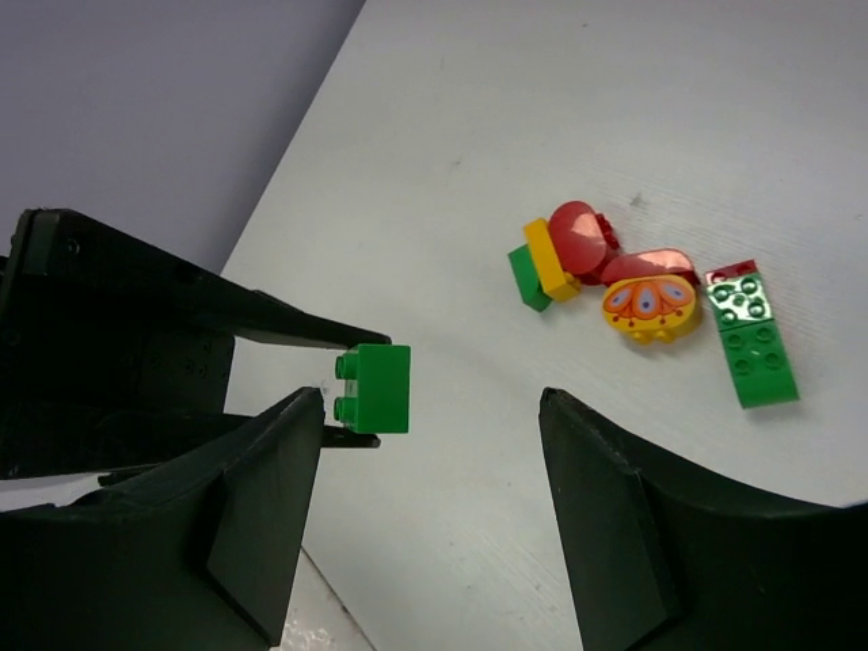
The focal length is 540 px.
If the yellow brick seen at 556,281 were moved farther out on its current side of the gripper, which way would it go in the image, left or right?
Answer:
right
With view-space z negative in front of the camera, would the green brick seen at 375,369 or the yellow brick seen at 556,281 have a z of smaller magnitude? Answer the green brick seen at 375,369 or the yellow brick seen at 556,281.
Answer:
the green brick
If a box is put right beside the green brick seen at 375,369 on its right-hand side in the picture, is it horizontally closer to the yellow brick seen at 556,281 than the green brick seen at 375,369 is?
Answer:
yes
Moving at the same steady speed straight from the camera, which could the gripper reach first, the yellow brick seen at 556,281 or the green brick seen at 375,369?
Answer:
the green brick
